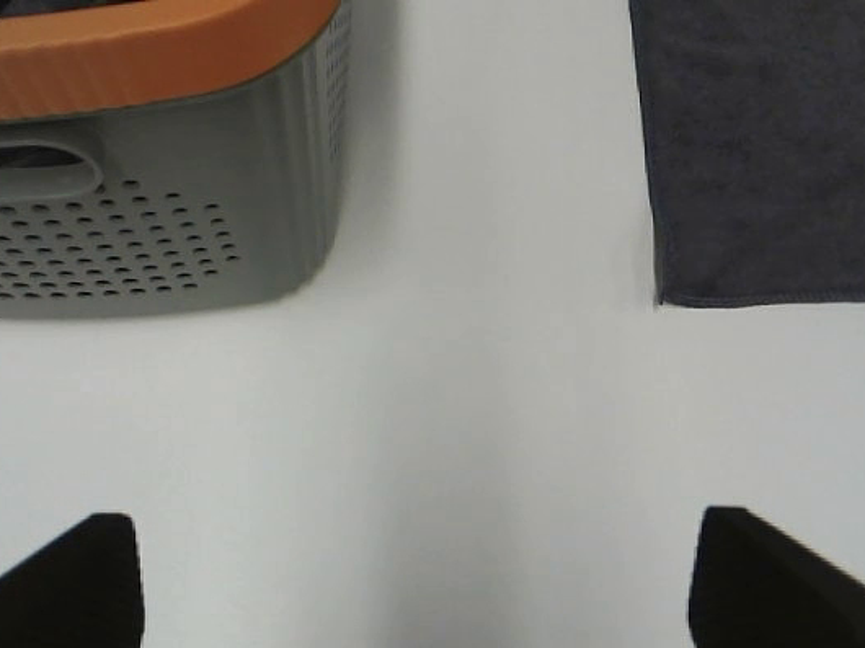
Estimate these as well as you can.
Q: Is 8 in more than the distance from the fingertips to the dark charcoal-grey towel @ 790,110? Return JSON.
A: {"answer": false}
